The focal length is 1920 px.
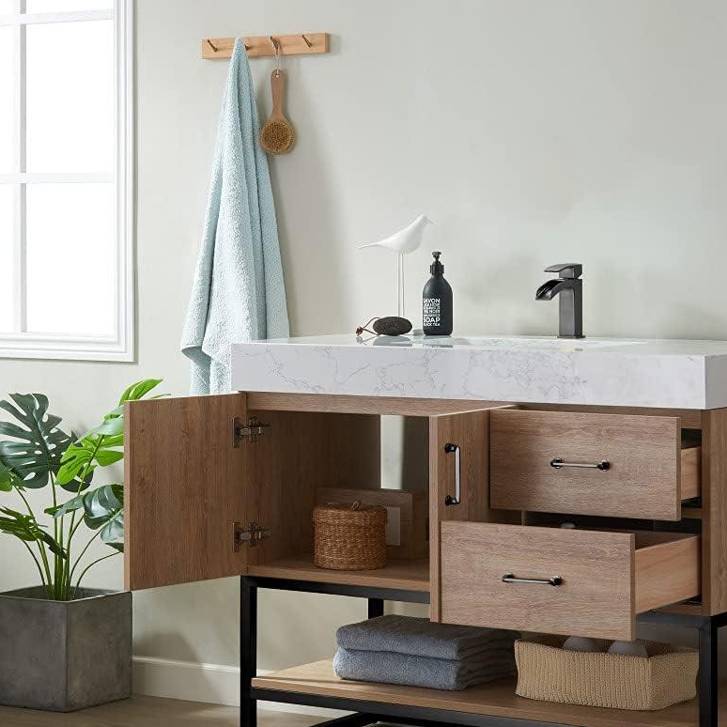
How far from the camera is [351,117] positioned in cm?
439

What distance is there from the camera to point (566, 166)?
4.11 m

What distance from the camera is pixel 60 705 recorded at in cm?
450

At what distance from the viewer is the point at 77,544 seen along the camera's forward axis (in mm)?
4853

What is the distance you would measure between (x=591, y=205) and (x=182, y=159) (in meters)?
1.09

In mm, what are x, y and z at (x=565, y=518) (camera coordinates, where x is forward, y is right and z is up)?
(4014, 423, -322)

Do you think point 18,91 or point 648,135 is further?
point 18,91

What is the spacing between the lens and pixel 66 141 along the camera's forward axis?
20.7 feet

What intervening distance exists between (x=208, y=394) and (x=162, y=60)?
0.85m

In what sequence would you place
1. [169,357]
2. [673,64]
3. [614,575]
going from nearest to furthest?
[614,575] < [673,64] < [169,357]

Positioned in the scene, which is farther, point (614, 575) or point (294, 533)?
point (294, 533)

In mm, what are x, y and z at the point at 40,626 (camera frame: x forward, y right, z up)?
(4533, -750, -612)

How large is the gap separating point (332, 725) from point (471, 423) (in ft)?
3.22

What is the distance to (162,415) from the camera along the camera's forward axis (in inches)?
148

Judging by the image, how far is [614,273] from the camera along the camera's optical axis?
13.3 feet

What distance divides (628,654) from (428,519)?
49 cm

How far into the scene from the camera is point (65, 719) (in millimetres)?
4441

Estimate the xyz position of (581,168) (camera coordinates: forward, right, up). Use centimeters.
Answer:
(409, 47, 42)

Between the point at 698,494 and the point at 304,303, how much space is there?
1.31 m

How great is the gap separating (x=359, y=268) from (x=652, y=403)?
1.12 m

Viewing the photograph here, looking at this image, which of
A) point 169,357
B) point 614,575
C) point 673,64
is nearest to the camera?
point 614,575

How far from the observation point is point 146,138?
4.68 meters

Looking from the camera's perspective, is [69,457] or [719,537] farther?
[69,457]
